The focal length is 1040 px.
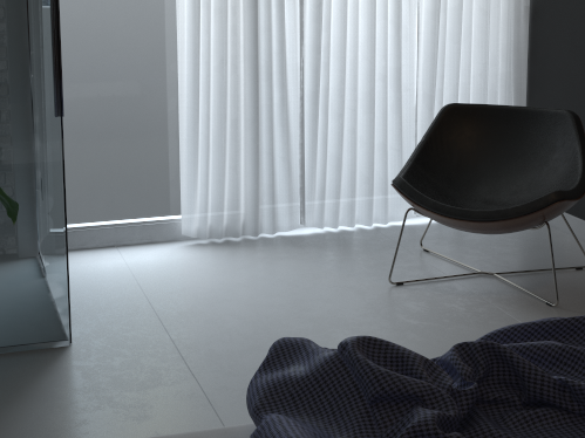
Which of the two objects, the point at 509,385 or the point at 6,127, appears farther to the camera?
the point at 6,127

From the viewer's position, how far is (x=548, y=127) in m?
4.61

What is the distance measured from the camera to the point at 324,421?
1944 mm

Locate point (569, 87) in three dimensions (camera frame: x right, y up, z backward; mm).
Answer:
(1333, 639, -5042)

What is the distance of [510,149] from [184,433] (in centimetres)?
292

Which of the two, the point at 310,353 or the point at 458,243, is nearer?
the point at 310,353

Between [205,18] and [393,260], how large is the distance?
143cm

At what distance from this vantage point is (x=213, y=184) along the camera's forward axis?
16.4 ft

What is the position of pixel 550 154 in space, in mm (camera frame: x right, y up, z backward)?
(1121, 287, -4575)

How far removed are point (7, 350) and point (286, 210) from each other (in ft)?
5.95

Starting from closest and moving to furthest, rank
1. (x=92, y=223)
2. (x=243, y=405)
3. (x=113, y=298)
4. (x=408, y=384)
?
(x=408, y=384)
(x=243, y=405)
(x=113, y=298)
(x=92, y=223)

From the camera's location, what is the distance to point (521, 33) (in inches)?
209

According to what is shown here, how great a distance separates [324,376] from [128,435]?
49.5 inches

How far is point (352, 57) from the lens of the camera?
16.5 ft

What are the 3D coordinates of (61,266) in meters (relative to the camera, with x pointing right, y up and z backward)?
(-0.82, -0.17, -3.67)

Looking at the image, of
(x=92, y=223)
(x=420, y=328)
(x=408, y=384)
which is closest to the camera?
(x=408, y=384)

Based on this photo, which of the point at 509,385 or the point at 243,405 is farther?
the point at 243,405

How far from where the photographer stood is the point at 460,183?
15.2 feet

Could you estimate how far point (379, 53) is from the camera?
5105 millimetres

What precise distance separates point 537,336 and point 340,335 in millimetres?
1688

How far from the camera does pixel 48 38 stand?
3.45m

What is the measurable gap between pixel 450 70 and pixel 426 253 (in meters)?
1.00

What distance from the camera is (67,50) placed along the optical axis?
471cm
